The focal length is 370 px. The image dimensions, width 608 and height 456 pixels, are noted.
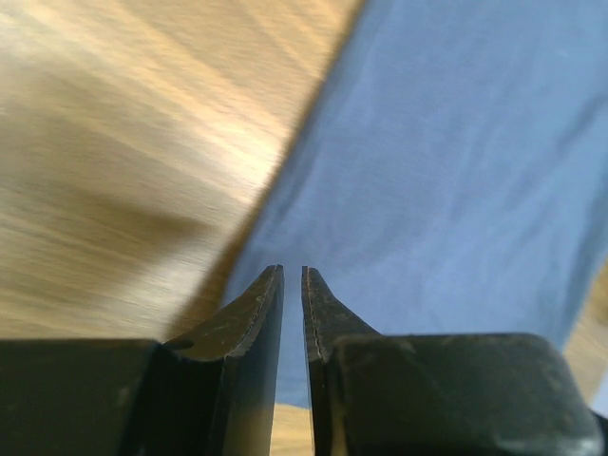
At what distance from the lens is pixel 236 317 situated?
91mm

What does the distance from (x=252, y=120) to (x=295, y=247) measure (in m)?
0.068

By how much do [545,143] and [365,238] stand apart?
0.202m

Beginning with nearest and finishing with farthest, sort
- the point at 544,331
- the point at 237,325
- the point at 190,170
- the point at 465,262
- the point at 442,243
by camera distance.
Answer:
the point at 237,325 < the point at 190,170 < the point at 442,243 < the point at 465,262 < the point at 544,331

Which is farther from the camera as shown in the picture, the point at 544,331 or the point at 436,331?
the point at 544,331

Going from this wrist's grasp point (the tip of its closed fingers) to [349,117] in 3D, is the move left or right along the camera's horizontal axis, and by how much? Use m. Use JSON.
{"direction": "right", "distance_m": 0.027}

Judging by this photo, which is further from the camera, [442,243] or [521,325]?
[521,325]

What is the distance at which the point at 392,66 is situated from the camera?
19.5 cm

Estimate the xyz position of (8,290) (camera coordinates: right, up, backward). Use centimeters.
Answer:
(-10.5, -2.0, -12.9)

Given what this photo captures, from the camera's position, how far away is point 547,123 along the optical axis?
300mm

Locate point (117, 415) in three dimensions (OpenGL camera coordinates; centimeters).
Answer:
(-1.6, -1.5, -3.1)

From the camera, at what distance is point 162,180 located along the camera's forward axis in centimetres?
14.8

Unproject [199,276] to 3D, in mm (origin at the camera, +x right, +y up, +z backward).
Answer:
(-49, -20, -169)

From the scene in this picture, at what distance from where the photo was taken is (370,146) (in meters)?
0.202

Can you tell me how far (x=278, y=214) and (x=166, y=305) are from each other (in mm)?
66

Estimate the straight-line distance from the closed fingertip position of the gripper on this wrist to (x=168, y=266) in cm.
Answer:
5.4

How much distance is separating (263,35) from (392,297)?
0.177 meters

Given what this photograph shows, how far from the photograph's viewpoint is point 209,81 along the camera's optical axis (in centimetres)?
14.6

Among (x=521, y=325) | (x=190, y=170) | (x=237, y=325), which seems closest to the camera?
(x=237, y=325)

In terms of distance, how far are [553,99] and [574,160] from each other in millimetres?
85

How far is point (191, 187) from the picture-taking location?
0.508 ft

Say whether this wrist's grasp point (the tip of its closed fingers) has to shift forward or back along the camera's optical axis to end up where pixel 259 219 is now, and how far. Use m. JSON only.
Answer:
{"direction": "forward", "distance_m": 0.028}

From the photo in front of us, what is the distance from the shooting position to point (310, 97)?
0.174m

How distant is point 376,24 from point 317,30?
0.117 ft

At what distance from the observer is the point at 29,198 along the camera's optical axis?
0.410ft

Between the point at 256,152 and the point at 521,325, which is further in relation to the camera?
the point at 521,325

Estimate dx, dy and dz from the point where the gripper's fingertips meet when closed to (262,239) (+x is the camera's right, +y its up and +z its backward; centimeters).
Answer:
(-1.6, 1.3, -3.2)
